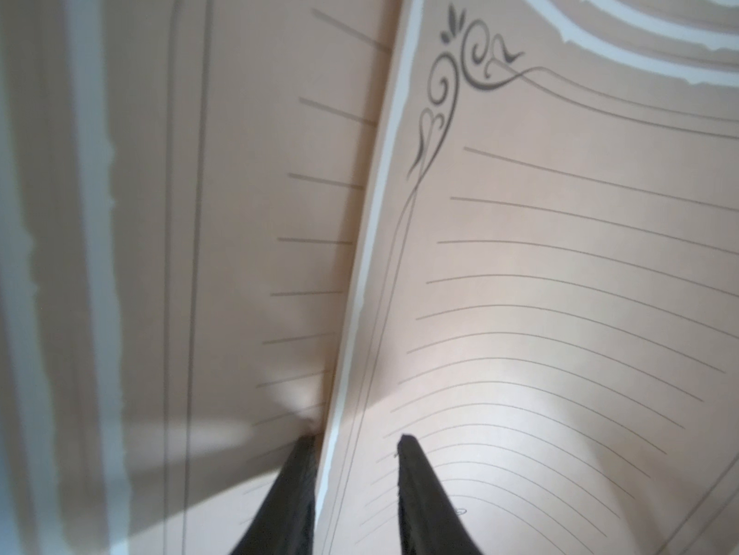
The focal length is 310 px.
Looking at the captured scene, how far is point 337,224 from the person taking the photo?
2.89 inches

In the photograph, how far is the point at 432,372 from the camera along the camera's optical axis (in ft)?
0.383

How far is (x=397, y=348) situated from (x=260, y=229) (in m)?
0.058

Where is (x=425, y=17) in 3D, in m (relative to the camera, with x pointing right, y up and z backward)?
(0.012, 0.051, -0.066)

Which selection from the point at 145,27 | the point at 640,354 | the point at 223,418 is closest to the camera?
the point at 145,27

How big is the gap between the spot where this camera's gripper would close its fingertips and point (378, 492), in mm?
45

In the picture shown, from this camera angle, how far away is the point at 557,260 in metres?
0.119

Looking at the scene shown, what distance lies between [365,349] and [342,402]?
0.67 inches

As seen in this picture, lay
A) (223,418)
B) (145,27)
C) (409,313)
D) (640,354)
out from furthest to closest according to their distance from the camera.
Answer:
(640,354) > (409,313) > (223,418) > (145,27)

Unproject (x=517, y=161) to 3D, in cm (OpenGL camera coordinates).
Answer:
(4.4, 3.3, -9.6)

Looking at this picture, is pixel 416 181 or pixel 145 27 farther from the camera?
pixel 416 181

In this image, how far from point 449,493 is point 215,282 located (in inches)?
6.47

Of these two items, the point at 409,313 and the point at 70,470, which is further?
the point at 409,313

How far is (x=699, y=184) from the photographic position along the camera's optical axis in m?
0.108

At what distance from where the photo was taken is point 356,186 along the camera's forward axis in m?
0.073

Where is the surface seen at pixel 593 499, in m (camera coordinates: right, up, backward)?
(0.106, -0.099, -0.153)

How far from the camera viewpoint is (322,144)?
0.212 feet

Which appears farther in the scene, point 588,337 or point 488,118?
point 588,337

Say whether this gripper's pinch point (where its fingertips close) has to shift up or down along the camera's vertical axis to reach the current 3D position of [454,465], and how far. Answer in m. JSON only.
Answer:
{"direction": "down", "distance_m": 0.037}

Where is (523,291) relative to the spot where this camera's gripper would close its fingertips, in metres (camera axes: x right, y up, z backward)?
(0.062, 0.045, -0.026)

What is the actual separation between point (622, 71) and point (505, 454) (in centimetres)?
15.8

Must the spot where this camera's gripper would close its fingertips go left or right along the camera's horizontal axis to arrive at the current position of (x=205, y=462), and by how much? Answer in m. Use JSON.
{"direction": "left", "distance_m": 0.037}

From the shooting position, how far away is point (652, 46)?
0.307ft

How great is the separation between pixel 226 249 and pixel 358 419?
6.8 centimetres

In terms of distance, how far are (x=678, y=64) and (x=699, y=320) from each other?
0.080m

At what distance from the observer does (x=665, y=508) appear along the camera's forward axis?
13.4 cm

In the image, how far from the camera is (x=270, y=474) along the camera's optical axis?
89 millimetres
